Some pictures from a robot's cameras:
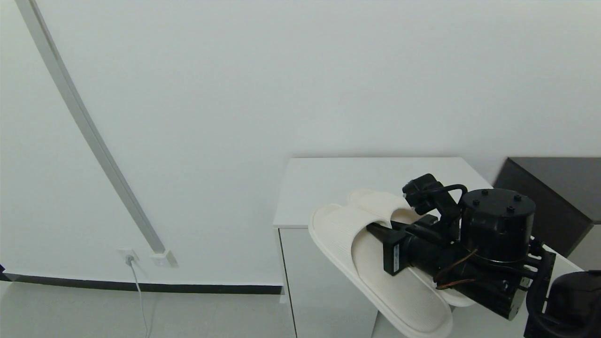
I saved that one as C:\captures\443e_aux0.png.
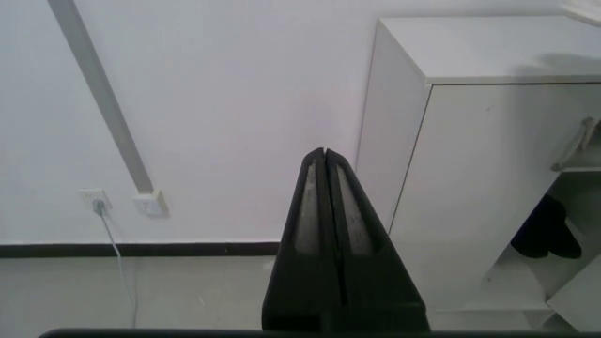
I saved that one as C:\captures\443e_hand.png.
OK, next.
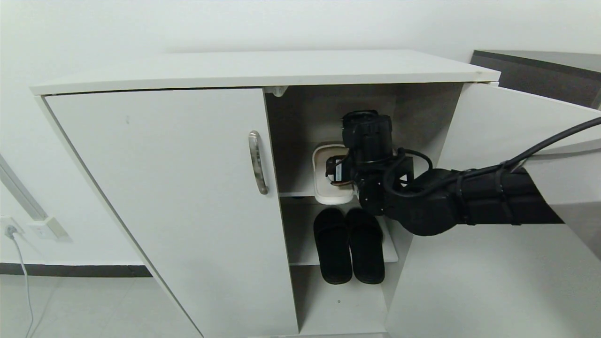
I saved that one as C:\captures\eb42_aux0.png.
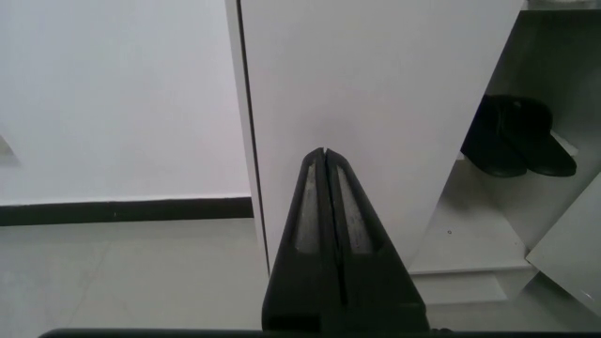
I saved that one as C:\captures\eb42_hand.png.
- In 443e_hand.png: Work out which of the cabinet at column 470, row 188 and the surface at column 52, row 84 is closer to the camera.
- The cabinet at column 470, row 188
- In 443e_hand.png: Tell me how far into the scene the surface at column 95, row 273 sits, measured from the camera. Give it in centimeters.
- 98.6cm
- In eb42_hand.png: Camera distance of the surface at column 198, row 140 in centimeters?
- 63.7cm
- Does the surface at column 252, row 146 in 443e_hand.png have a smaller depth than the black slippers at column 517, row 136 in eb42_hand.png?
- No
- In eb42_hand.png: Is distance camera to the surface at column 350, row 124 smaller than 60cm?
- Yes
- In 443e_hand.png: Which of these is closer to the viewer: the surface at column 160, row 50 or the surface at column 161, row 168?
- The surface at column 160, row 50
